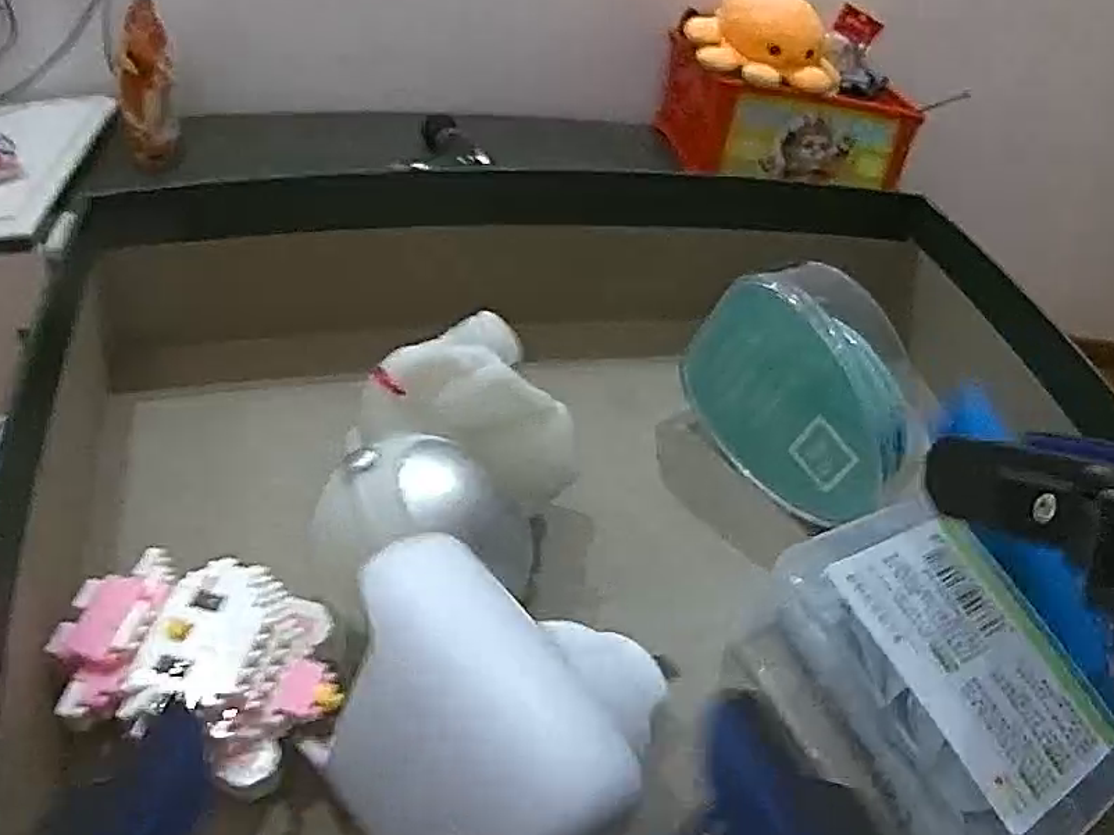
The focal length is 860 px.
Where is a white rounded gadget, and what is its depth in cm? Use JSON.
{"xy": [482, 766], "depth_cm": 11.9}
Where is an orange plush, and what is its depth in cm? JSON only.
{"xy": [767, 32], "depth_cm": 91.8}
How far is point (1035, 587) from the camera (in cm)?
18.0
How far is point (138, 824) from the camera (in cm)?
8.3
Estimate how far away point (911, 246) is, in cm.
26.9
